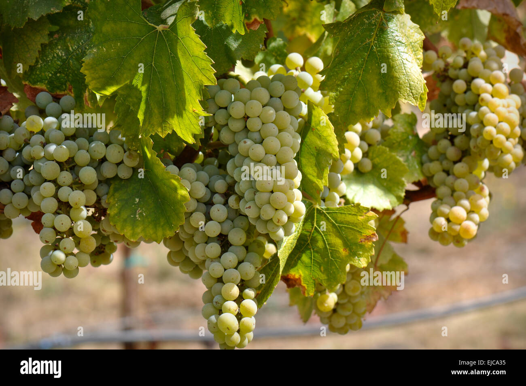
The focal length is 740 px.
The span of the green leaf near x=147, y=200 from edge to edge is 0.078 meters.
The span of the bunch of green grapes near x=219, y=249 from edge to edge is 0.086 meters.
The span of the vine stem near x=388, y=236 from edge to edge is 0.003 meters.
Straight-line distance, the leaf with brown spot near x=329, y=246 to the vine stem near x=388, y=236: 0.170 meters.
